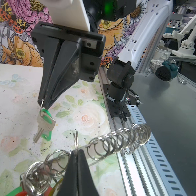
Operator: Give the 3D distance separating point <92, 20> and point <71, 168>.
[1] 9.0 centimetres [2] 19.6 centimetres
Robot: [2] 19.6 centimetres
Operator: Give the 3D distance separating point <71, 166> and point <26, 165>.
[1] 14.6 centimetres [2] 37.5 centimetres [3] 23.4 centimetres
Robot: [3] 23.4 centimetres
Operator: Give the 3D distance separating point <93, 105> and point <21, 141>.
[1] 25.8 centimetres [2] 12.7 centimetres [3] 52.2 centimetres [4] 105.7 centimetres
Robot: [1] 25.8 centimetres
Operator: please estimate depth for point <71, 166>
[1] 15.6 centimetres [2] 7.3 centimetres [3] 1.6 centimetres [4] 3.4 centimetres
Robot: [2] 7.3 centimetres
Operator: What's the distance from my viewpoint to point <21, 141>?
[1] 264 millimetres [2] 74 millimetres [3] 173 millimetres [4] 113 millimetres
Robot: [1] 264 millimetres
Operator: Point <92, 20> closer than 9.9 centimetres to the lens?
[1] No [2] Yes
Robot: [1] No
